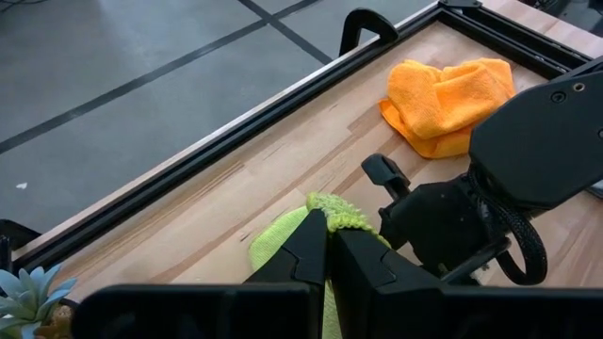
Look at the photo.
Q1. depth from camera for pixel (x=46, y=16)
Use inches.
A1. Depth: 80.4 inches.

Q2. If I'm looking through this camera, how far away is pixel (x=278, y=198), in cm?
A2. It's about 37.2 centimetres away.

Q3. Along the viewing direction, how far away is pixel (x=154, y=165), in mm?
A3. Looks like 1425 millimetres.

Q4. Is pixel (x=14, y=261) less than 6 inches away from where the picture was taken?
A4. Nope.

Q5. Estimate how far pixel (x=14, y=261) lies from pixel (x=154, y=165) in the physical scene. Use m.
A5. Approximately 1.188 metres.

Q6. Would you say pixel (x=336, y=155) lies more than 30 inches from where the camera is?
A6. Nope.

